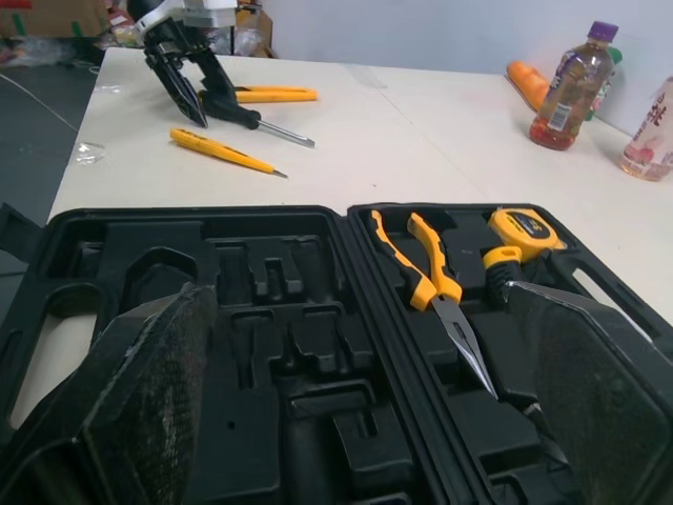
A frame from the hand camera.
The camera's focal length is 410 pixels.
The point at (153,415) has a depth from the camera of 2.5 in.
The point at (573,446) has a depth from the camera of 2.9 in.
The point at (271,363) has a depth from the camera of 8.5 in.
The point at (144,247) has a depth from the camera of 10.4 in.
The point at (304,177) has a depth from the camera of 16.1 in.
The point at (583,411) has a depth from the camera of 2.8 in.
